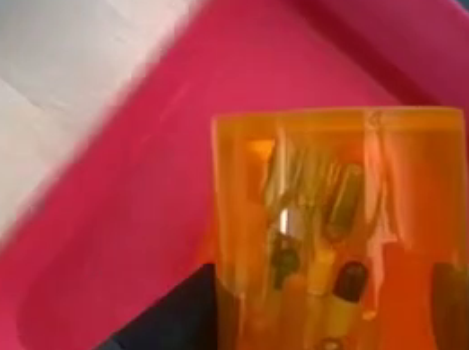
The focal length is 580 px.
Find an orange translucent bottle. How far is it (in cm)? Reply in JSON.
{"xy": [340, 180], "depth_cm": 8.2}
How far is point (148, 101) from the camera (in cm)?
19.5
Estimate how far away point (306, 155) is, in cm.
8.2
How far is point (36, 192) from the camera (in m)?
0.215
